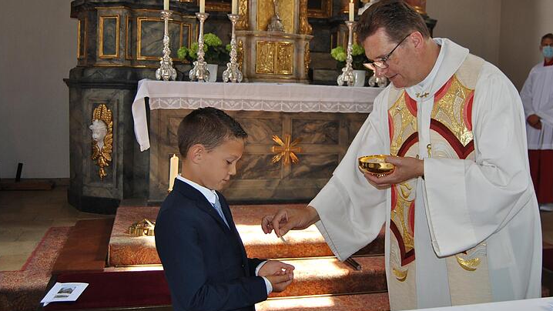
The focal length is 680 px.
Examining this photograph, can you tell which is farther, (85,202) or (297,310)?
(85,202)

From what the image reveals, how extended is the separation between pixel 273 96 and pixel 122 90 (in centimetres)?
172

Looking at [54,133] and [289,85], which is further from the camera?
[54,133]

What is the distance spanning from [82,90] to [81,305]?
4464mm

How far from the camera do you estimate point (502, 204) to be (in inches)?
99.3

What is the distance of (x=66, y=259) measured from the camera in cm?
501

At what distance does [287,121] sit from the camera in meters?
7.02

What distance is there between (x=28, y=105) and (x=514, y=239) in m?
8.64

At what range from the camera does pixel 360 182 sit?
10.5ft

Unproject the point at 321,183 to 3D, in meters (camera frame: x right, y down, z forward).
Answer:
(0.48, 0.30, 7.22)

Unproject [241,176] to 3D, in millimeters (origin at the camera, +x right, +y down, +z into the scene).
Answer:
(-358, 216, 6912)

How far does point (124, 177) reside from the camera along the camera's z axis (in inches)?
292

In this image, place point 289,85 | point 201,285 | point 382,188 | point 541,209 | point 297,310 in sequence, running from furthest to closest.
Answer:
point 541,209 → point 289,85 → point 297,310 → point 382,188 → point 201,285

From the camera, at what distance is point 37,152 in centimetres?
1006

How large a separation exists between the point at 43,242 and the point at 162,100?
5.54 ft

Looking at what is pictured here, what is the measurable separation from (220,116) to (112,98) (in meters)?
5.15

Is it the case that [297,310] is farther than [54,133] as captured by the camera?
No

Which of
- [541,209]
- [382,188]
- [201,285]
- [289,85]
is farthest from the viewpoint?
[541,209]

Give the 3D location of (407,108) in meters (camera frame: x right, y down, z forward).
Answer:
(0.61, -0.22, 3.15)

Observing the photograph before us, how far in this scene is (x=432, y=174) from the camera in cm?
259

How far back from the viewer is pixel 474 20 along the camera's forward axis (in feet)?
39.0

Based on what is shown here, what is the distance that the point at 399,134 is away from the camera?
3.17 m

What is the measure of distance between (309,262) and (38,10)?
6549 mm
